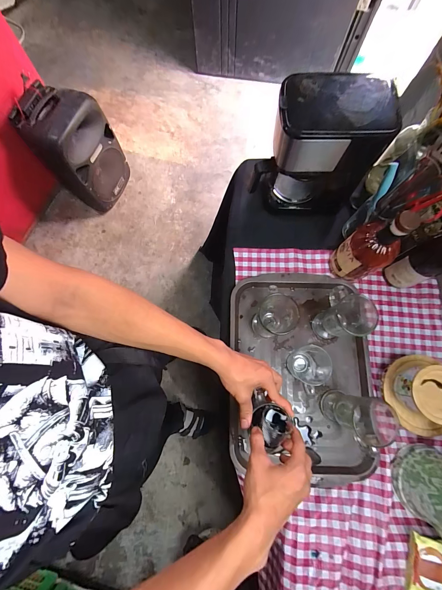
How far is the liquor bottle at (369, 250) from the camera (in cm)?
52.6
